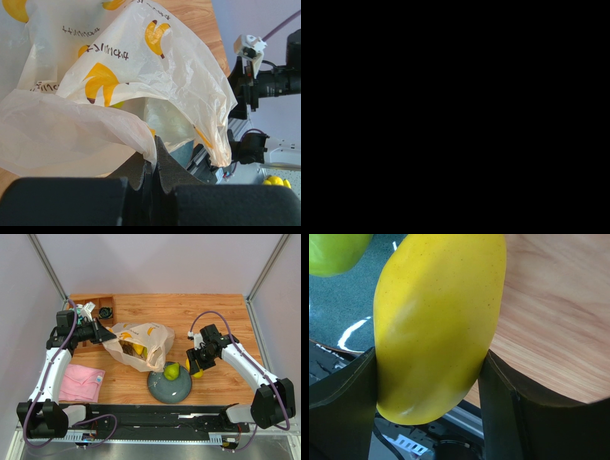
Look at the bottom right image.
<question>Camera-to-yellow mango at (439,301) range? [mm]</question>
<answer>109</answer>
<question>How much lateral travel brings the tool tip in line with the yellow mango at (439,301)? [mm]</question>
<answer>right by 6</answer>
